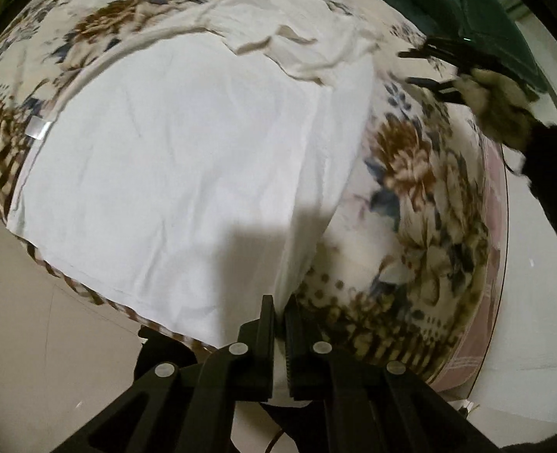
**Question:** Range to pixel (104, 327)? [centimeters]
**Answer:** 51.5

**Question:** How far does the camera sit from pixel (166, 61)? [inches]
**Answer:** 8.9

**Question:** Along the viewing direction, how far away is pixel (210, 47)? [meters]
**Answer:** 0.245

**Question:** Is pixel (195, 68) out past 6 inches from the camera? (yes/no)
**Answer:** Yes.

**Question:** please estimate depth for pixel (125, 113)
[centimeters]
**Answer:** 20.6

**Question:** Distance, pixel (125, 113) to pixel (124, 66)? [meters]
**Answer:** 0.090

